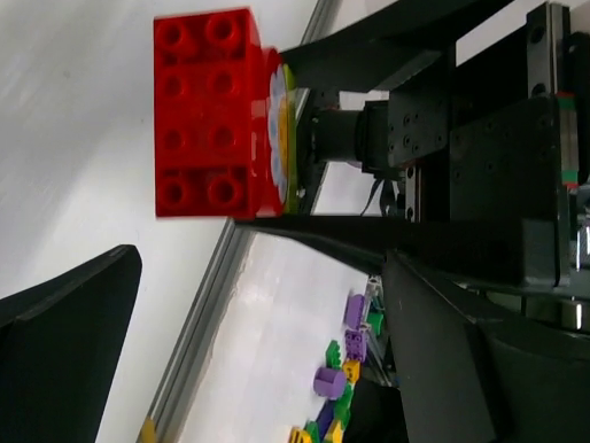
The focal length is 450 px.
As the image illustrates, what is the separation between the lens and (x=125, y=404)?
0.306 metres

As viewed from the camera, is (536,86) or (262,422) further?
(262,422)

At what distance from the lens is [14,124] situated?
0.210m

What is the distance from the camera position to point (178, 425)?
36.1cm

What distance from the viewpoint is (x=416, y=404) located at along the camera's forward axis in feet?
0.378

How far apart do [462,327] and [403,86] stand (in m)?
0.162

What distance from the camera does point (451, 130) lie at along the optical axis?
188 mm

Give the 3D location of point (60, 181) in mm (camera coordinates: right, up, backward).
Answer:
(-128, 22, -238)

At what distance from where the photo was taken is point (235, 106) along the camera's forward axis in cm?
13.2

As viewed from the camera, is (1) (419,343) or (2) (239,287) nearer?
(1) (419,343)

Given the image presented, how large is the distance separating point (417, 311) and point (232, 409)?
38.0 cm

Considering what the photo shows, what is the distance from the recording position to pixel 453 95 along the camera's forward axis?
0.625 ft

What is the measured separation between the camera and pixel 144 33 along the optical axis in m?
0.283

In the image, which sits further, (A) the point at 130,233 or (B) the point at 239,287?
(B) the point at 239,287

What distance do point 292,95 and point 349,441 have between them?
84.9 centimetres

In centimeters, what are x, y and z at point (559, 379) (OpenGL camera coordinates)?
(3.3, -1.9, -5.7)

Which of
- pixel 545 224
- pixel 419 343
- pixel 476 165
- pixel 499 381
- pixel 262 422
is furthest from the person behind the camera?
pixel 262 422

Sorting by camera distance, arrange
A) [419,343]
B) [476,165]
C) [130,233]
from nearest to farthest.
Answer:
1. [419,343]
2. [476,165]
3. [130,233]

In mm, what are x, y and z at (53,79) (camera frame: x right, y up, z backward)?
(-126, 74, -226)

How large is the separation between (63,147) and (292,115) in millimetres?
132

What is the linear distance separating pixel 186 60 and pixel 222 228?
0.888 ft

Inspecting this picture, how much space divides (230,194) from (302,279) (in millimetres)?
453

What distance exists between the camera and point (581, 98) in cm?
14.4
